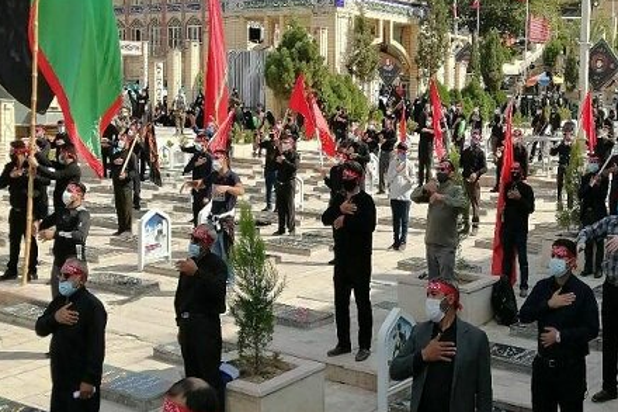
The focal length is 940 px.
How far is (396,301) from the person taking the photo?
11953 mm

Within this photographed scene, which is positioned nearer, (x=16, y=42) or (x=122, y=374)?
(x=122, y=374)

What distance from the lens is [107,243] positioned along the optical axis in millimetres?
16240

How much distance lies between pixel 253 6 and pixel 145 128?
32.8m

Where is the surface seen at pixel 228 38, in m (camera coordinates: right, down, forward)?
(-4.71, -9.75, 54.95)

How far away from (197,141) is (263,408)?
35.2 ft

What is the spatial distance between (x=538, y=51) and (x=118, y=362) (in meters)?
69.7

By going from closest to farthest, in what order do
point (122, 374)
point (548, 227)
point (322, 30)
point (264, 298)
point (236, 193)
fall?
point (264, 298) < point (122, 374) < point (236, 193) < point (548, 227) < point (322, 30)

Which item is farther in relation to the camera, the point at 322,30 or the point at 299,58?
the point at 322,30

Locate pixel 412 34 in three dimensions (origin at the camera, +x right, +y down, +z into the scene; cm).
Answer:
(629, -1045, 5704)

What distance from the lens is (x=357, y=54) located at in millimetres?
48043

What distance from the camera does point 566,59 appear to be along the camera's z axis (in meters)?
66.0

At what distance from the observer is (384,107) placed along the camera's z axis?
1757 inches

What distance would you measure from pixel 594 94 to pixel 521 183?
129 ft

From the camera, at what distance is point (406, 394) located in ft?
27.4

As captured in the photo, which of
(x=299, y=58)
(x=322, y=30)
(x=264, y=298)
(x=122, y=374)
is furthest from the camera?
(x=322, y=30)

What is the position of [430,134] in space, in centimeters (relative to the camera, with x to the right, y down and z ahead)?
(282, -167, 2177)

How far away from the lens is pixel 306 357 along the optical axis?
9360mm

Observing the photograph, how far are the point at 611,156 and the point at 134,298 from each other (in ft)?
23.8

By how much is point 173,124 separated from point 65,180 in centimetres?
3355

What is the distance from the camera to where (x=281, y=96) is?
40.4 m

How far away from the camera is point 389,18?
54.3m

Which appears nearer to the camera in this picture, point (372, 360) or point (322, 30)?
point (372, 360)
